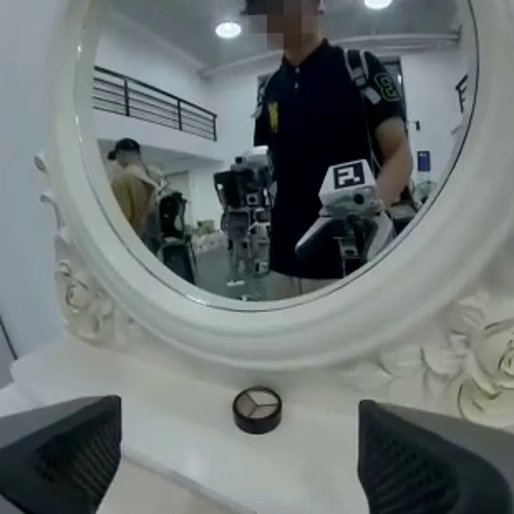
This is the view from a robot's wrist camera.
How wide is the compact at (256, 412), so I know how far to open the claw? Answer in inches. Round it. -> 2 inches
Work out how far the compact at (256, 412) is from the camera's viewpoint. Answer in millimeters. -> 240 millimeters
